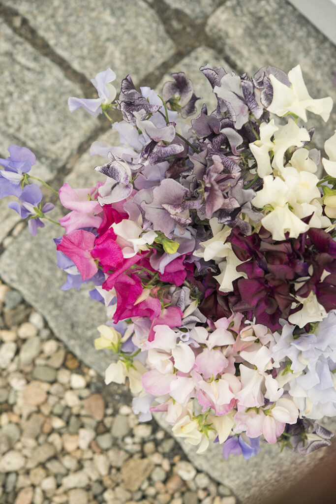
### What's the depth to the pink sweet pea flower located at (80,251)? Report lengths in millimeters. Leave out the unit.
458

### How far away from the viewer does the pale pink sweet pea flower located at (79,208) sit? Report lengths in millimeters. Leave out the unit.
474

### How far away does the white sweet pea flower located at (297,98) sit from the point where this was shot? Report lengths in millimeters. Leave out the unit.
421

### For this image, is the camera closer to point (256,104) or not, when compared with the purple sweet pea flower located at (30,206)?
Yes

